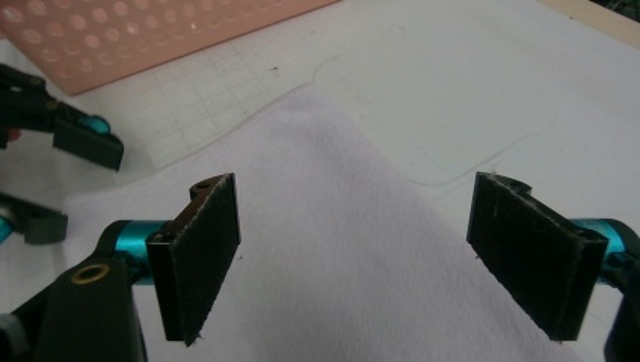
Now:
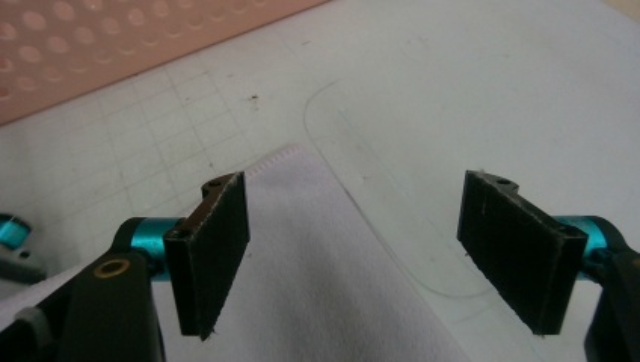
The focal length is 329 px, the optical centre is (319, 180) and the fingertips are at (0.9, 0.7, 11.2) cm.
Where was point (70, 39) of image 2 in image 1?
[121, 31]
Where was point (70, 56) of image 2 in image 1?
[119, 44]
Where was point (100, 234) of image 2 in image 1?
[163, 158]
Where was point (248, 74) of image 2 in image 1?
[269, 53]
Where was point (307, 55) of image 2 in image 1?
[314, 39]
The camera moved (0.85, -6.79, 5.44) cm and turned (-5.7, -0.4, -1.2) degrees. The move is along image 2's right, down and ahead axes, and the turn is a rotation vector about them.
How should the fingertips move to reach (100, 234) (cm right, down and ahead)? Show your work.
Same point in image 1: (163, 158)
Lens distortion: small
Without the rotation = (163, 158) rotated by (5.7, 0.4, 1.2) degrees = (165, 122)
Disparity in y = 122 - 234 = -112 px
Pixels from centre = 122 - 180 = -58 px
Depth = (focal length · move down - pixels from centre · move ahead) / disparity = (329 · (-6.79) - (-58) · 5.44) / (-112) = (-2233.91 - (-315.52)) / (-112) = -1918.39 / (-112) = 17.1 cm
Right of the camera = (x - centre x) · depth / focal length = (100 - 319) · 17.1 / 329 = -11.4 cm
Down from the camera = (y - centre y) · depth / focal length = (234 - 180) · 17.1 / 329 = 2.8 cm
From the fingertips = (right, down, depth) - fingertips = (-11.4, 2.8, 17.1) - (0.9, 0.7, 11.2) = (-12.3, 2.1, 5.9) cm
Is that point where the fingertips would close? no
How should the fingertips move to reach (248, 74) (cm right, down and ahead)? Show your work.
Same point in image 1: (269, 53)
Lens distortion: small
Without the rotation = (269, 53) rotated by (5.7, 0.4, 1.2) degrees = (272, 13)
Disparity in y = 13 - 74 = -61 px
Pixels from centre = 13 - 180 = -167 px
Depth = (focal length · move down - pixels from centre · move ahead) / disparity = (329 · (-6.79) - (-167) · 5.44) / (-61) = (-2233.91 - (-908.48)) / (-61) = -1325.43 / (-61) = 21.7 cm
Right of the camera = (x - centre x) · depth / focal length = (248 - 319) · 21.7 / 329 = -4.7 cm
Down from the camera = (y - centre y) · depth / focal length = (74 - 180) · 21.7 / 329 = -7.0 cm
From the fingertips = (right, down, depth) - fingertips = (-4.7, -7.0, 21.7) - (0.9, 0.7, 11.2) = (-5.6, -7.7, 10.5) cm
Is that point where the fingertips would close? no
